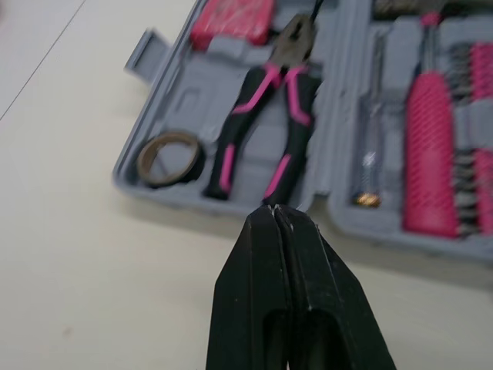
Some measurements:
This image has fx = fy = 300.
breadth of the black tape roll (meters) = 0.043
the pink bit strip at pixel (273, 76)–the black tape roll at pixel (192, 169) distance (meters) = 0.079
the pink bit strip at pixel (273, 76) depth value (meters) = 0.195
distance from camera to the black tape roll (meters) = 0.180
